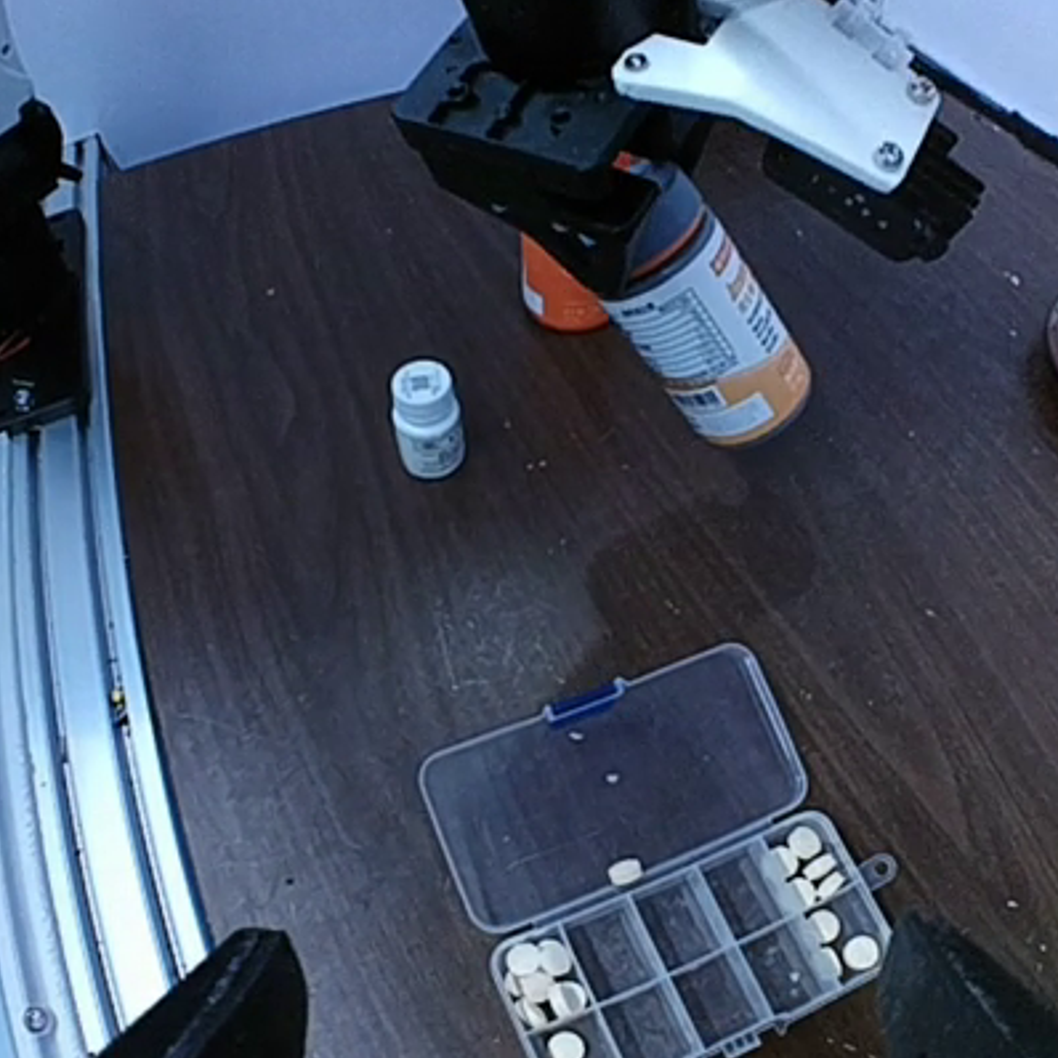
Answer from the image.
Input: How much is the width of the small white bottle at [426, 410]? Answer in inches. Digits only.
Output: 1
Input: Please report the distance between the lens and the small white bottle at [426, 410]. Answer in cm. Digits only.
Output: 37
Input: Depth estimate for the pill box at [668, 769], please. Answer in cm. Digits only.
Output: 33
